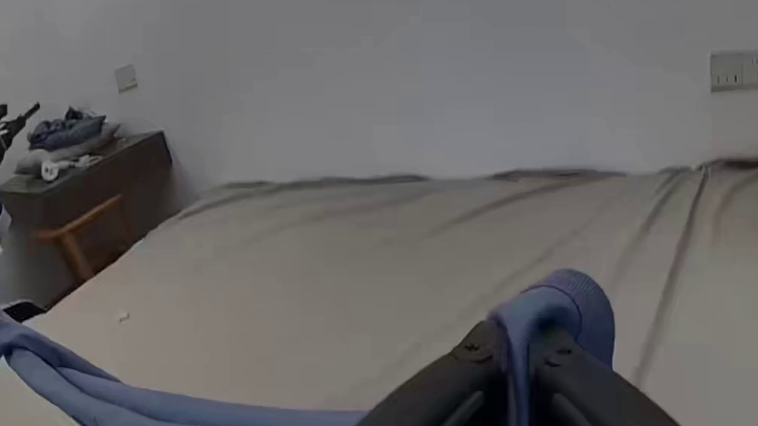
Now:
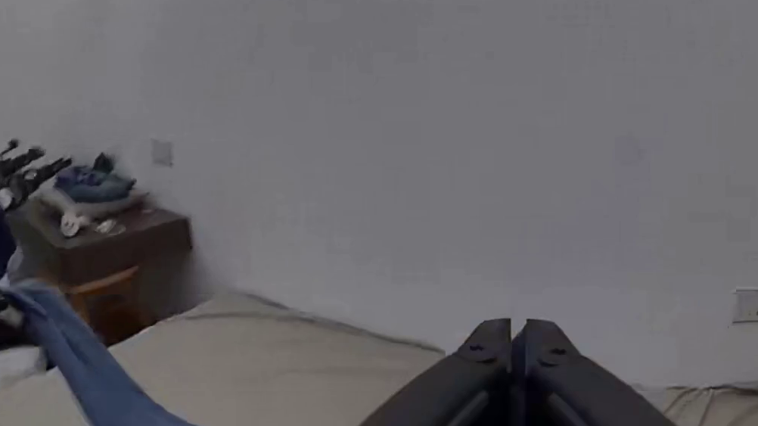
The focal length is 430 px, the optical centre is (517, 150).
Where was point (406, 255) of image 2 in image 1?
[373, 85]
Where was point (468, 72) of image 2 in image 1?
out of view
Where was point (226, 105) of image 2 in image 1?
[176, 3]
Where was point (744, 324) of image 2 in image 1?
[723, 92]
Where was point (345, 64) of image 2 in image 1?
out of view
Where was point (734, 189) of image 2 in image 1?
out of view
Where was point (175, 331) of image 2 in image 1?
[165, 233]
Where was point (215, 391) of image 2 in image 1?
[206, 265]
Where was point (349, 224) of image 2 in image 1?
[313, 72]
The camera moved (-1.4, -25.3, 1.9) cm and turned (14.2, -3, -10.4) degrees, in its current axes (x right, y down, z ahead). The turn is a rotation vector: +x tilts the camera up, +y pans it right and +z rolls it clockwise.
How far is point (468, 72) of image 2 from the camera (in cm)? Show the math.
Match in image 1: out of view, so can't triangulate
Depth ≈ 109.1 cm
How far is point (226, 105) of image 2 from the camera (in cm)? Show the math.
Match in image 1: (176, 3)
Lens distortion: too large to triangulate
Depth ≈ 130.1 cm
